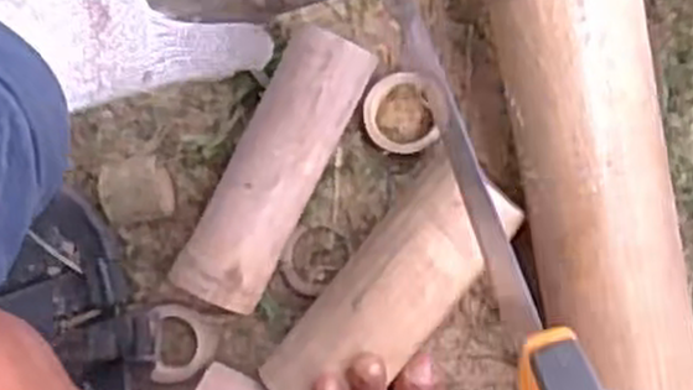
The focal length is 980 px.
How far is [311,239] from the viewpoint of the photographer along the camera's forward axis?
0.652 metres

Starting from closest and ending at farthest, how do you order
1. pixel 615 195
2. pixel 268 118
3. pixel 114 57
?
pixel 114 57 → pixel 615 195 → pixel 268 118

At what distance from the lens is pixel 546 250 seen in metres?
0.574

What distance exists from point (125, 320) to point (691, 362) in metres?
0.351

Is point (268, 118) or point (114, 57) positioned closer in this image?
point (114, 57)

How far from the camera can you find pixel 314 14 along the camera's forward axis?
66.2 centimetres

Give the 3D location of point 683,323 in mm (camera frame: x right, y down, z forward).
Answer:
(195, 75, 556)

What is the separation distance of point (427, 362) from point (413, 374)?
12 millimetres

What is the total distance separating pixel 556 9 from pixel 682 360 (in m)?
0.214

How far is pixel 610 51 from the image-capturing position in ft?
1.787

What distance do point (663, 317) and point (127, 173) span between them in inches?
13.43

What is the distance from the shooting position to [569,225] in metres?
0.555

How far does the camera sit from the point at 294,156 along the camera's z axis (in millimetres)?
615

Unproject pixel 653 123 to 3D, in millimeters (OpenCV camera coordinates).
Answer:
(177, -42, 558)

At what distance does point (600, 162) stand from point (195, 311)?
0.281 m

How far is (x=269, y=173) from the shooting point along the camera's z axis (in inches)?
24.31

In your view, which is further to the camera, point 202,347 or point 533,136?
point 202,347

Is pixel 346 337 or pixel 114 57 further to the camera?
pixel 346 337

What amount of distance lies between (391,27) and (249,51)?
182mm

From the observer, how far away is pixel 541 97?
0.554 meters

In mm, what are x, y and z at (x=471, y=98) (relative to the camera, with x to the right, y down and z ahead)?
(82, -63, 643)

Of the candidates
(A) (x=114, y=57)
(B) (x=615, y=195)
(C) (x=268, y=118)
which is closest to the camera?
(A) (x=114, y=57)

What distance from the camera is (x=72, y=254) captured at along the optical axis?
655 mm
